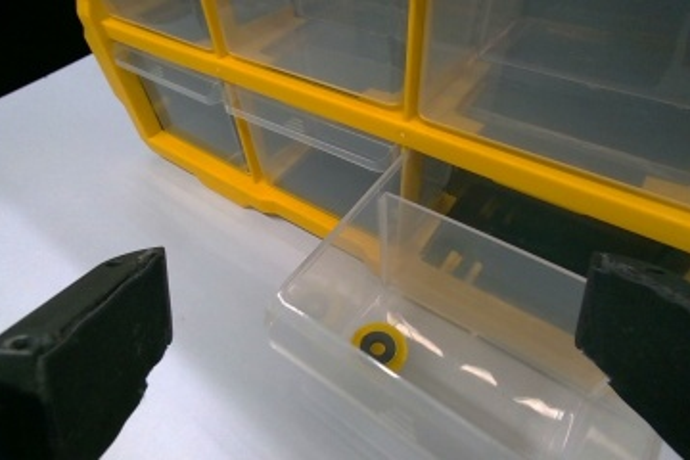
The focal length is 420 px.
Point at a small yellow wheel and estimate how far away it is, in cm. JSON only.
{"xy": [378, 340], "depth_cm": 21.2}
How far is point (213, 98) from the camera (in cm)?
25.4
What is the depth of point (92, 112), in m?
0.45
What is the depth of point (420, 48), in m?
0.16
